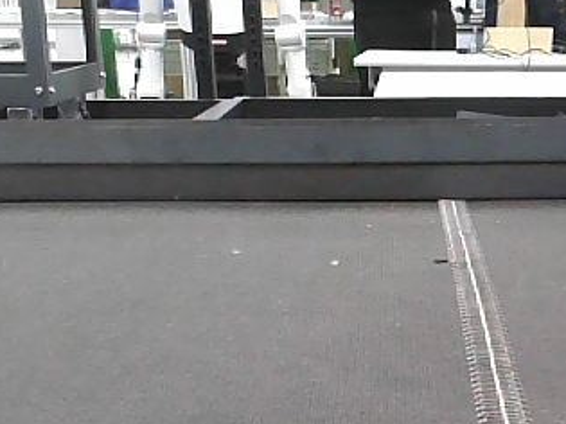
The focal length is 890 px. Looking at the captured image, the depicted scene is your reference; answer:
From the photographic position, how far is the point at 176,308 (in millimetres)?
647

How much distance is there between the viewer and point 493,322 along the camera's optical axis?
59.0 centimetres

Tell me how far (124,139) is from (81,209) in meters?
0.086

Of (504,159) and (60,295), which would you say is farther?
(504,159)

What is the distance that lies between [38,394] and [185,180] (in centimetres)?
43.3

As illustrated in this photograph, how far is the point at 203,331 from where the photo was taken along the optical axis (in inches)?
23.64

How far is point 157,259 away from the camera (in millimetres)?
759

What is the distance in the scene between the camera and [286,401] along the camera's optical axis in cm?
49.5

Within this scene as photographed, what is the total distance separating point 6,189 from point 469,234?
0.476 m

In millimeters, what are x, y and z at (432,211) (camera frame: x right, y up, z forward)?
(148, 1, 878)

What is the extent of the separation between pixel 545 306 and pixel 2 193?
0.587 meters

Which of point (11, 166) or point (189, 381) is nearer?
point (189, 381)

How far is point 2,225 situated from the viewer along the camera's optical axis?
2.933 feet

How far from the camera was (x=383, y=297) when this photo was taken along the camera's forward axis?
0.644 m

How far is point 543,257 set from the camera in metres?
0.715

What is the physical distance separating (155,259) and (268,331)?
197mm

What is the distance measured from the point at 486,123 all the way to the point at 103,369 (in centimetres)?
52.8

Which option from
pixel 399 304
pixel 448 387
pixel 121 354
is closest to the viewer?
pixel 448 387

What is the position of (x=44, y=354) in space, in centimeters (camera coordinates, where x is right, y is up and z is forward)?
(-14.8, -9.0, 57.7)

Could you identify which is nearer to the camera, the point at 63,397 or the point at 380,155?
the point at 63,397

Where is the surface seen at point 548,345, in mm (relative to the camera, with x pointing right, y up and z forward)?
(168, -85, 545)

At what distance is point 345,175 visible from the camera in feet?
3.013

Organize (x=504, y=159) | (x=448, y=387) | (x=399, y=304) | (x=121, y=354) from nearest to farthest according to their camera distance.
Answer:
(x=448, y=387) < (x=121, y=354) < (x=399, y=304) < (x=504, y=159)
